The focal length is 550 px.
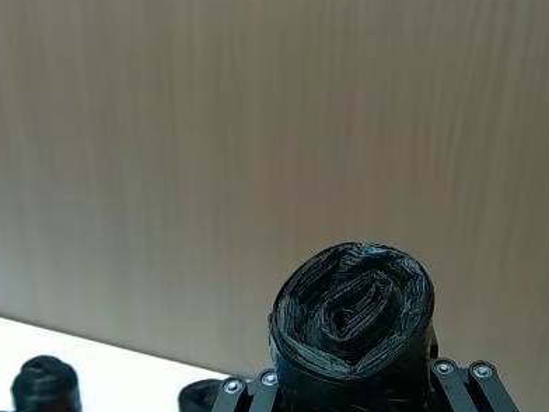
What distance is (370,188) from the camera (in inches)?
18.33

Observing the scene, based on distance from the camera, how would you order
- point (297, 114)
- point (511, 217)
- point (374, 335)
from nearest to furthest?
point (374, 335) → point (511, 217) → point (297, 114)

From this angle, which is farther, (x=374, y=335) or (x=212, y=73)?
(x=212, y=73)

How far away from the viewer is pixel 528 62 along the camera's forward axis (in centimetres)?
37.8

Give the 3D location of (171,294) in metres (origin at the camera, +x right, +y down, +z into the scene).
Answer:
(-0.104, 0.091, 0.595)

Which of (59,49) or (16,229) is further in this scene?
(16,229)

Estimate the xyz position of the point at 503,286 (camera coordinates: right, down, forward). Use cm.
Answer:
(19.4, 6.9, 45.6)

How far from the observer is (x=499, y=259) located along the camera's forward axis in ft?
1.468

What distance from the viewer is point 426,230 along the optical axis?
0.461 meters

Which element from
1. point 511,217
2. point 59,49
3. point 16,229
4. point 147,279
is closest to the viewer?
point 511,217

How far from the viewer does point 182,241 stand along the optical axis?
0.562 metres

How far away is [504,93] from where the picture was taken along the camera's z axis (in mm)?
393

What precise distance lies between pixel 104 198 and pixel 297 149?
0.218 metres

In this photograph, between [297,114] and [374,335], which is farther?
[297,114]

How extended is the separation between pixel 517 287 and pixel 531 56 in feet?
0.638

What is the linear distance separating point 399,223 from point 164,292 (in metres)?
0.265

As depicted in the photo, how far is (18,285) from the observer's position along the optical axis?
67.3 centimetres

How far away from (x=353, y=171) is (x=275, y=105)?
0.286 feet

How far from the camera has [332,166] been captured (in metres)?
0.471

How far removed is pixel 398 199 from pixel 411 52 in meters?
0.124

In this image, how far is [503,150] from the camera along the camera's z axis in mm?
410

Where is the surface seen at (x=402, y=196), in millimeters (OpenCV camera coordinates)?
(108, -8, 458)

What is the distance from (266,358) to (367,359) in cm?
47.6
